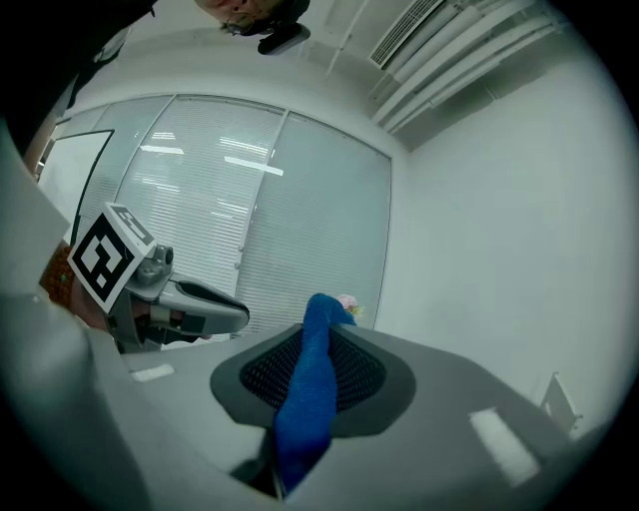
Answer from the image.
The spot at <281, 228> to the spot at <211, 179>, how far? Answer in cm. 55.3 centimetres.
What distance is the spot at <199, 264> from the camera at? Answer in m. 0.739 metres.
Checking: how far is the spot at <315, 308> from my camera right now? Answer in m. 0.106 metres.
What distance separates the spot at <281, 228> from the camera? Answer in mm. 921 millimetres.
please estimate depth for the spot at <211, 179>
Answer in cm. 76.9 centimetres.
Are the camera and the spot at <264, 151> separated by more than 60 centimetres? Yes.
